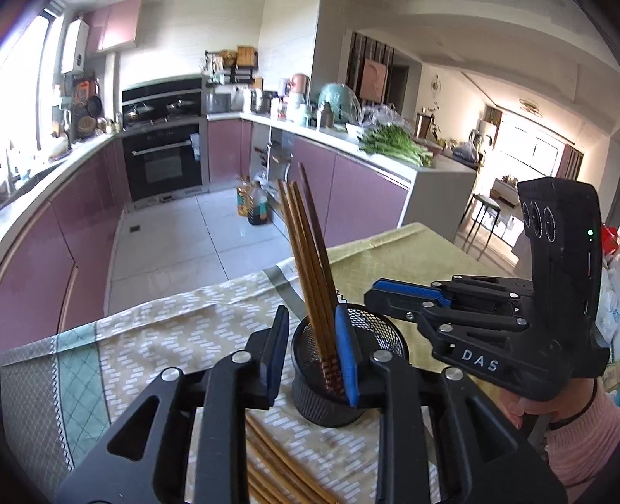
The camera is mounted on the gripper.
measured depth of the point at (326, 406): 0.136 m
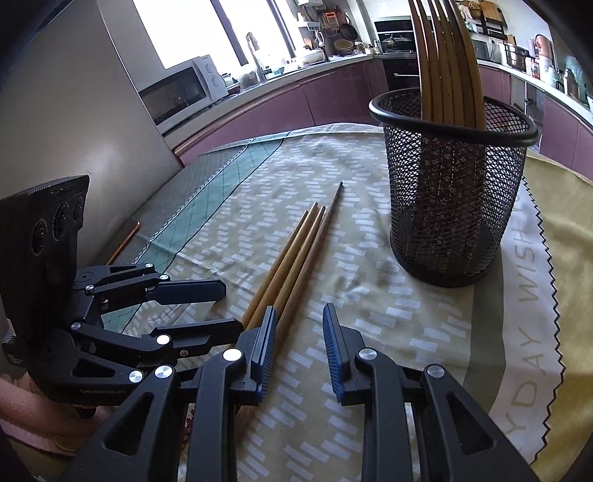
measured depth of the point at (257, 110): 0.710 m
